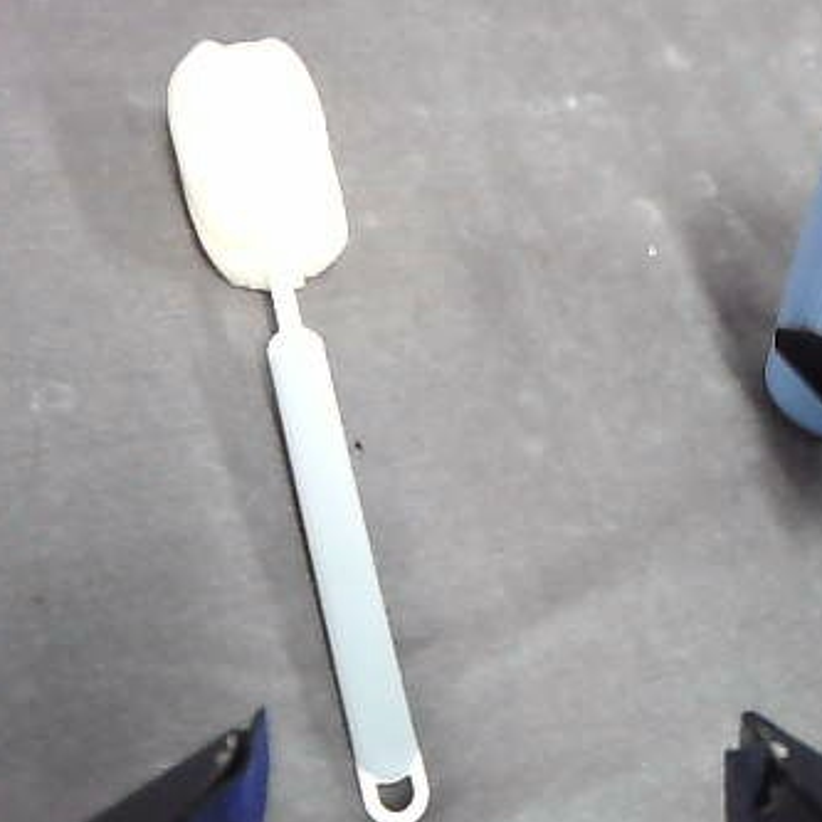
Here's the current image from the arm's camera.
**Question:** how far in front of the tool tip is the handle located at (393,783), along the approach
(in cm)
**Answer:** 17.0 centimeters forward.

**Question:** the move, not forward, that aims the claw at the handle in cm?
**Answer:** Move 3.2 centimeters left and 11.6 centimeters down to align with the handle.

